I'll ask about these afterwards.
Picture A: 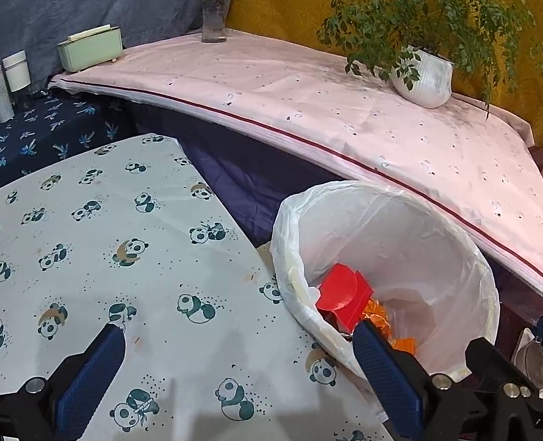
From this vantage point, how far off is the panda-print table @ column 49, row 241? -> 24.1 cm.
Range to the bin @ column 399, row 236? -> 36.7 cm.
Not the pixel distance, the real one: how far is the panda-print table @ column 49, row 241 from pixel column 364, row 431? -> 34.5 cm.
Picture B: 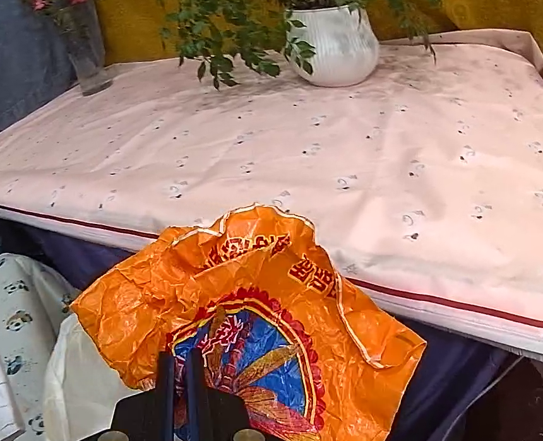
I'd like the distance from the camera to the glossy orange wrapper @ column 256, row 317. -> 13.0 cm.
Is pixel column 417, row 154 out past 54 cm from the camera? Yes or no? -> No.
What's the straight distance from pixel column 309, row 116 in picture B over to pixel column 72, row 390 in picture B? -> 44.5 cm.
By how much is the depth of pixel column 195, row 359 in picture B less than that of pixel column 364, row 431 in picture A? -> 4.8 cm.
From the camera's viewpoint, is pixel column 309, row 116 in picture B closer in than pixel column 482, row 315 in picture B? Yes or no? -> No.
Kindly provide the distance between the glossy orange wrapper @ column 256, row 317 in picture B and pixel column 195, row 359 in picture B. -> 2.9 cm.
